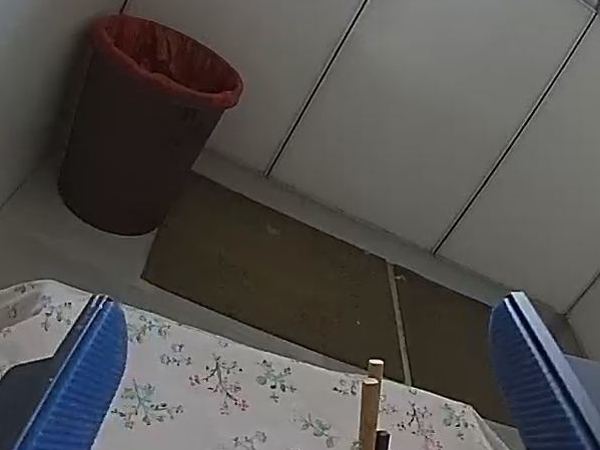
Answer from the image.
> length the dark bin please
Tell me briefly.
Best guess, 0.368 m.
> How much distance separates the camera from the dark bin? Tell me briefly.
Maybe 0.875 m.
